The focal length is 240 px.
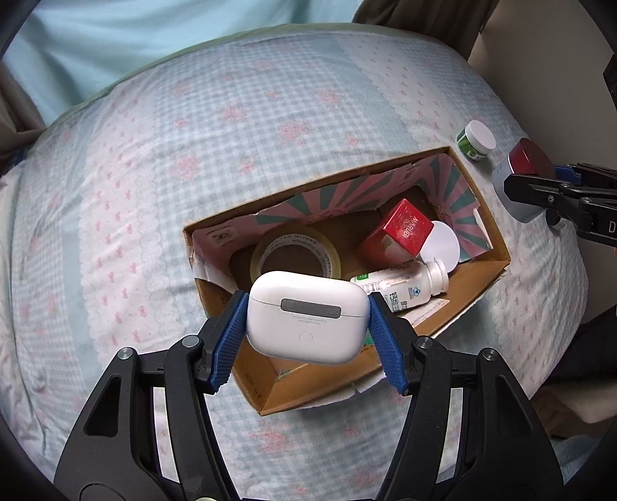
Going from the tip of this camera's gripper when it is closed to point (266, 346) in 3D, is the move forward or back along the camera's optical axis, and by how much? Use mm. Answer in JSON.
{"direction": "back", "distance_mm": 34}

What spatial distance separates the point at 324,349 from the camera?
9.5cm

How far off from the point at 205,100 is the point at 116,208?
0.259 meters

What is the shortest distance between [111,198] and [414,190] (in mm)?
501

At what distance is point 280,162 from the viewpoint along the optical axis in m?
0.332

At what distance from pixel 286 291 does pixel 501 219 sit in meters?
0.451

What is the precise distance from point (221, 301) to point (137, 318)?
164 mm

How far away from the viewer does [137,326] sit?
245mm

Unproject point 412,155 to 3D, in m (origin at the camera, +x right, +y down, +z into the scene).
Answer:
(0.120, -0.097, 0.240)

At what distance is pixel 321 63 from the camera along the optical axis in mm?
421

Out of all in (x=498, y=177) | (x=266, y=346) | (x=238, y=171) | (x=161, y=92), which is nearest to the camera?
(x=266, y=346)

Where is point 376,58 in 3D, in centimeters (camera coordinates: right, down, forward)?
(17.1, -45.4, 44.7)

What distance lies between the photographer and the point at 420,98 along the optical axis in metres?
0.411

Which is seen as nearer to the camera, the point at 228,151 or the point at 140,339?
the point at 140,339

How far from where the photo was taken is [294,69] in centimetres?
40.8

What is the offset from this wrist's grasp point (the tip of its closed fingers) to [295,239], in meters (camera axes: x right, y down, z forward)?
(-0.014, -0.035, 0.143)

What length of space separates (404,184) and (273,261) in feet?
0.648

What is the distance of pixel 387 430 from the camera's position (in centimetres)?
22.8

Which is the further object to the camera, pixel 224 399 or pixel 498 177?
pixel 224 399

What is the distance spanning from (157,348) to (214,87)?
18.68 inches

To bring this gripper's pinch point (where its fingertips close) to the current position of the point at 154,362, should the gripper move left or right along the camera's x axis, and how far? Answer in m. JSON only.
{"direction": "left", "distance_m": 0.051}

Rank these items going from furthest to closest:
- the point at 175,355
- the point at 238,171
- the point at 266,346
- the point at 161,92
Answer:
the point at 161,92
the point at 238,171
the point at 266,346
the point at 175,355

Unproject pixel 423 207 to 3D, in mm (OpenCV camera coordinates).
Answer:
(173, -48, 322)

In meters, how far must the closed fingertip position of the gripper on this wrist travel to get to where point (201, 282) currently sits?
0.107

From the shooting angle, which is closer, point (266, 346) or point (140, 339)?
point (266, 346)

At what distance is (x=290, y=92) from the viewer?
0.383m

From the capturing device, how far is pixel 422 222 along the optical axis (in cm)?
21.0
